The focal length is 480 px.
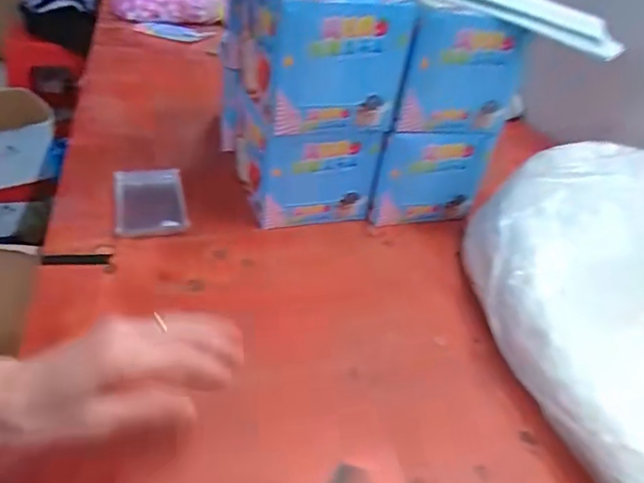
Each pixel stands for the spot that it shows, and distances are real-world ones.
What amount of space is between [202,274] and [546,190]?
373mm

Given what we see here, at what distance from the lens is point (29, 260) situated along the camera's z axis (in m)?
0.59

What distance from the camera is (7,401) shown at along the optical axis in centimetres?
25.8

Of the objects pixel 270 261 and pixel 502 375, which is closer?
pixel 502 375

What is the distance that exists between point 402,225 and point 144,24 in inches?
46.86

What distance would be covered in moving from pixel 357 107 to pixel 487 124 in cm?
17.2

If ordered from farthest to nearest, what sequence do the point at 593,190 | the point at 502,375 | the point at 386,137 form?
1. the point at 386,137
2. the point at 593,190
3. the point at 502,375

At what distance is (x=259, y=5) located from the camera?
528mm

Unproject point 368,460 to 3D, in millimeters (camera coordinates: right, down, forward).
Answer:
(35, 166, 371)

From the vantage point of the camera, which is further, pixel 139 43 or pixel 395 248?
pixel 139 43

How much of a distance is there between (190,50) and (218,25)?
238 mm

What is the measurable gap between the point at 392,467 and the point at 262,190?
1.123ft

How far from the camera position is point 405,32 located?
0.51 m

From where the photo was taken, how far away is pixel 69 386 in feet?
0.86

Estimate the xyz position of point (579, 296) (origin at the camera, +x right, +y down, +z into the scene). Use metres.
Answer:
(0.265, 0.056, 0.508)

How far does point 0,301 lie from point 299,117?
45.3cm

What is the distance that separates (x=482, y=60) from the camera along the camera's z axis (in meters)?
0.54

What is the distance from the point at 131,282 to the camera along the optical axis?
0.50 metres

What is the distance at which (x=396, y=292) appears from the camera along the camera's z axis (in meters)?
0.53

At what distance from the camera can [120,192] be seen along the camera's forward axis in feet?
2.11

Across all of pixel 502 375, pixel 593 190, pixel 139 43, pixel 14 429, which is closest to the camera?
pixel 14 429

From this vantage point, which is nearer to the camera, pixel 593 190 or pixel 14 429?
pixel 14 429

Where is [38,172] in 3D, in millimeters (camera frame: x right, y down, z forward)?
(-842, -206, 1387)
